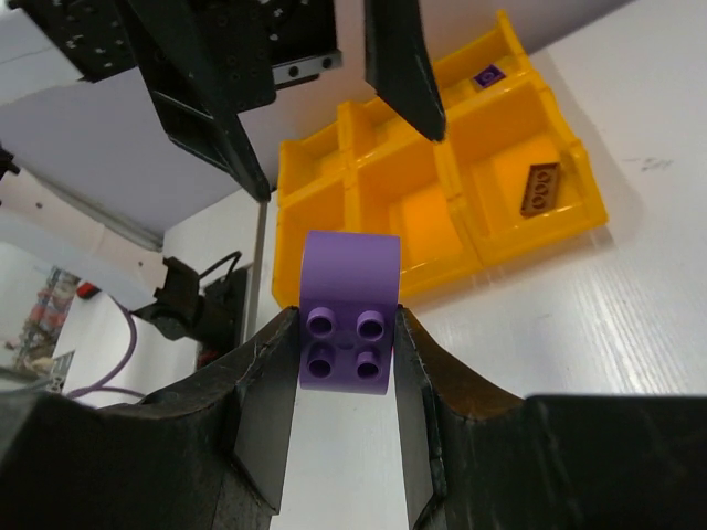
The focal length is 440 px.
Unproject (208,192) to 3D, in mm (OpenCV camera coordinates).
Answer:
(-296, -134, 832)

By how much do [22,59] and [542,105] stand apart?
43.4 cm

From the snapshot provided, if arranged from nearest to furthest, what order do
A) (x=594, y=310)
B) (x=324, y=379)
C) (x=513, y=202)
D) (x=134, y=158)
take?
(x=324, y=379) → (x=594, y=310) → (x=513, y=202) → (x=134, y=158)

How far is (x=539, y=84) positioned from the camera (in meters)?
0.45

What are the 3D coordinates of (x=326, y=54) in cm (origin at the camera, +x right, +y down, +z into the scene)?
(-1.9, -11.2, 23.3)

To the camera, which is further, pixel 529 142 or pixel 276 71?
pixel 529 142

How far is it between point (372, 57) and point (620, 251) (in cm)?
31.3

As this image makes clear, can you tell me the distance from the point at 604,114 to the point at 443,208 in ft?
0.67

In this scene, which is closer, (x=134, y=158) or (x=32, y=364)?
(x=134, y=158)

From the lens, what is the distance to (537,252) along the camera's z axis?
1.459ft

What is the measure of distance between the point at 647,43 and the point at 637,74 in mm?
47

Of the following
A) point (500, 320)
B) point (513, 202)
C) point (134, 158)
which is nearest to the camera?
point (500, 320)

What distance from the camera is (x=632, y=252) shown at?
393mm

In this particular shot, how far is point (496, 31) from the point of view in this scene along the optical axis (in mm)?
582

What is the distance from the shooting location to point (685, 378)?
32.9cm

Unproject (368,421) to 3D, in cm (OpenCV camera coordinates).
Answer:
(0.7, 16.9, 45.9)

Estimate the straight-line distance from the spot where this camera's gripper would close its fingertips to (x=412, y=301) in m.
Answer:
0.36

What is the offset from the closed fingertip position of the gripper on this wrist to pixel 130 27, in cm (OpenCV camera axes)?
(-8.9, -11.5, 2.6)

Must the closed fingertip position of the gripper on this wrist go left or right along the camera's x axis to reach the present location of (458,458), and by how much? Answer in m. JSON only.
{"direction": "right", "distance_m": 0.017}

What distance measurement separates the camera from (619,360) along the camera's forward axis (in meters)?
0.36

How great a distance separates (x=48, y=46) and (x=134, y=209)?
0.64 metres

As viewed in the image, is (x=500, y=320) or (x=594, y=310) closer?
(x=594, y=310)

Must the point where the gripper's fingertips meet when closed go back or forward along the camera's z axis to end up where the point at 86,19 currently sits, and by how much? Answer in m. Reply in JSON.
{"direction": "forward", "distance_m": 0.099}

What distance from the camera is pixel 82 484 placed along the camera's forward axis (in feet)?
0.13

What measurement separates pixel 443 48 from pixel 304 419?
1.755ft

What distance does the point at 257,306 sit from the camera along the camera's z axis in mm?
647

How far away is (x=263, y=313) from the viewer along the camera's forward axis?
0.63 meters
